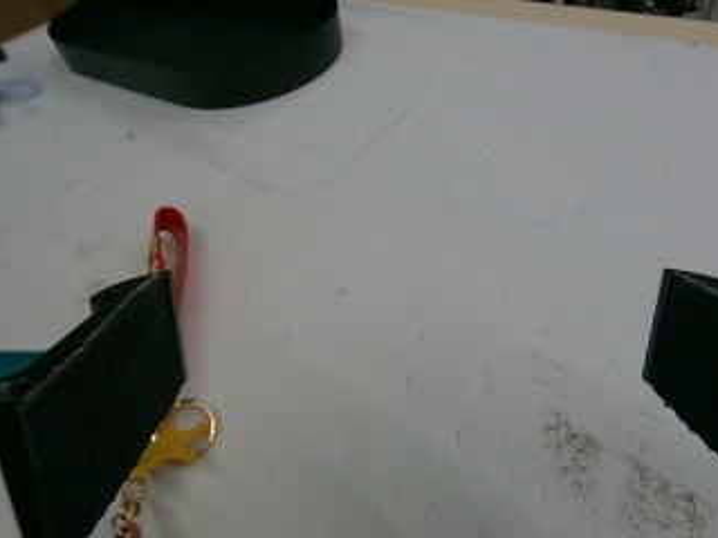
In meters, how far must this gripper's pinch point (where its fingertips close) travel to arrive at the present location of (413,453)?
0.08

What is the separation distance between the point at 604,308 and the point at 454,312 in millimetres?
58

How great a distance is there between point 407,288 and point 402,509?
0.09 metres

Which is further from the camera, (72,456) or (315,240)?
(315,240)

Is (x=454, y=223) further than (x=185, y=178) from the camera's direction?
No

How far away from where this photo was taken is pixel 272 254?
0.783 ft

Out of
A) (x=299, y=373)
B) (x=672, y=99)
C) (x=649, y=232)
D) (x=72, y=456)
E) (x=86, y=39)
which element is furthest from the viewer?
(x=86, y=39)

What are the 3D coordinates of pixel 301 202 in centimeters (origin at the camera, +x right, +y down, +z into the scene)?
(-3.1, -3.5, 26.2)

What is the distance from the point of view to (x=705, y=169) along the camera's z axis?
234 millimetres

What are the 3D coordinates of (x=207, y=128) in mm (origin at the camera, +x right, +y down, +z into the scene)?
(-102, -95, 330)

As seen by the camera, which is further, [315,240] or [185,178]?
[185,178]

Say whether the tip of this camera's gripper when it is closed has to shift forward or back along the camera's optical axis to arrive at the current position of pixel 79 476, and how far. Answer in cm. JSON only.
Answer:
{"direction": "back", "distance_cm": 5.0}

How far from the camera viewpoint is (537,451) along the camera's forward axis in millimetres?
159

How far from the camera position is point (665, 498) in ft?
0.47

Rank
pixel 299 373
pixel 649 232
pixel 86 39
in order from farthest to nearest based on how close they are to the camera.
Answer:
pixel 86 39
pixel 649 232
pixel 299 373

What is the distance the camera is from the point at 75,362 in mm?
62

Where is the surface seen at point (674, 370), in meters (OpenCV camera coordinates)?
(0.056, 0.018, 0.086)

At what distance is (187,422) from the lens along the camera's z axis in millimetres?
184

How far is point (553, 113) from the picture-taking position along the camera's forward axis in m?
0.28

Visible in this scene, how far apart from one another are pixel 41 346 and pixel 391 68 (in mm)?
276

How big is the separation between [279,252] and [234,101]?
0.16m

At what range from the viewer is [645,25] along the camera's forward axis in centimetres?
33.7

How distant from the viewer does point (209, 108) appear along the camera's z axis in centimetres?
34.8

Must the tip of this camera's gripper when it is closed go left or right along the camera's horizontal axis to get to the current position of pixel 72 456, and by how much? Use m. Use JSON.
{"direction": "left", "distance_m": 0.045}

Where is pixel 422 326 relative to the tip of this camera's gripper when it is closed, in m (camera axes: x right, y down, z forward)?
(0.017, 0.017, 0.086)

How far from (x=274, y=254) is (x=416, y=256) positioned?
6.9cm

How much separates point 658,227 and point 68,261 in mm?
291
